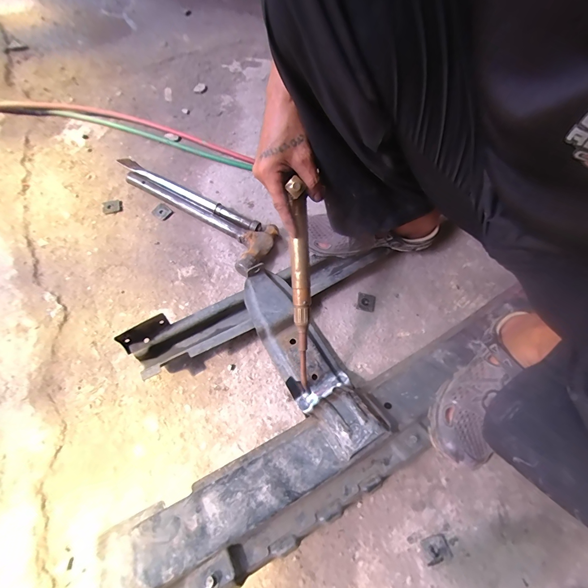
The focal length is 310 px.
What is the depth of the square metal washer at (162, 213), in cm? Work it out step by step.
Edge pixels: (156, 206), (169, 218)
Actual span ≈ 3.7 cm
Span in pixels = √((169 - 156)² + (218 - 206)²) = 18 px
Depth = focal length × actual span / span in pixels = 310 × 3.7 / 18 = 63.7 cm
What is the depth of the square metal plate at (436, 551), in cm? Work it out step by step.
Edge pixels: (430, 535), (440, 562)
Actual span ≈ 4.1 cm
Span in pixels = √((440 - 430)² + (562 - 535)²) = 29 px
Depth = focal length × actual span / span in pixels = 310 × 4.1 / 29 = 43.8 cm
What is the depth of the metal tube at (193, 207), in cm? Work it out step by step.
Edge pixels: (126, 175), (243, 236)
Actual span ≈ 27.7 cm
Span in pixels = √((243 - 126)² + (236 - 175)²) = 132 px
Depth = focal length × actual span / span in pixels = 310 × 27.7 / 132 = 65.1 cm
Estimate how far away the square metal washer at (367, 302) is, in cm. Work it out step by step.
Edge pixels: (357, 300), (375, 304)
Actual span ≈ 3.6 cm
Span in pixels = √((375 - 357)² + (304 - 300)²) = 18 px
Depth = focal length × actual span / span in pixels = 310 × 3.6 / 18 = 62.0 cm
